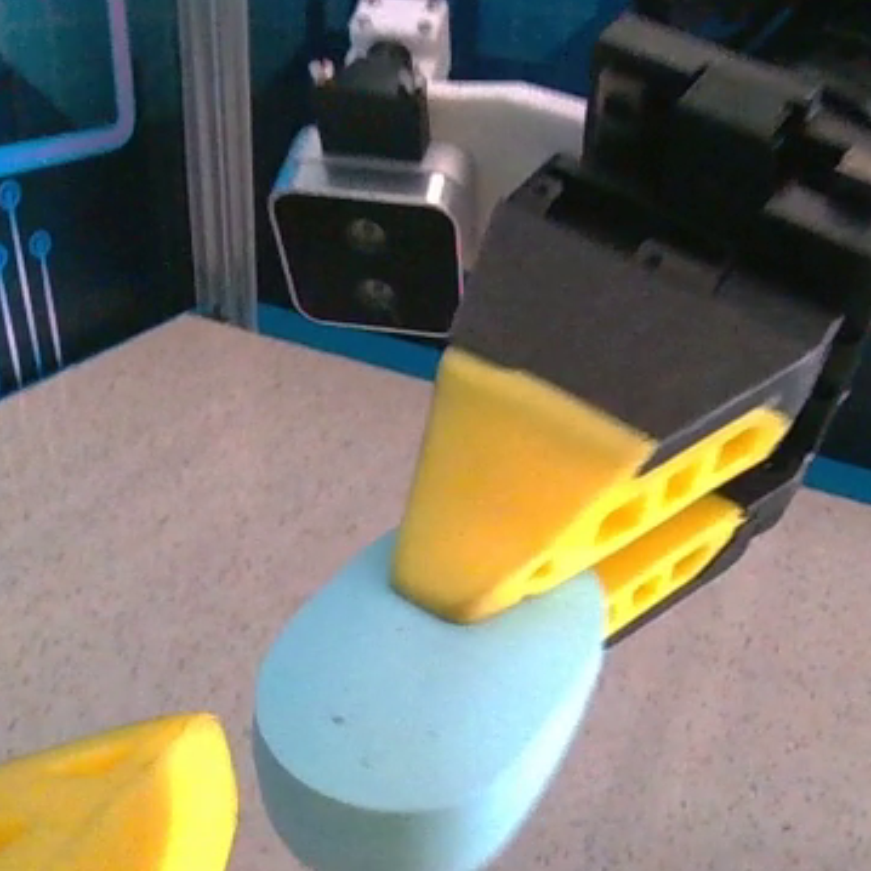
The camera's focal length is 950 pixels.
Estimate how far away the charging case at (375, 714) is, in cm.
12.6
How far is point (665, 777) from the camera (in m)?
0.412
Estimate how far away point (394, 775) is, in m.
0.112
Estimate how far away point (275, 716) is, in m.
0.117
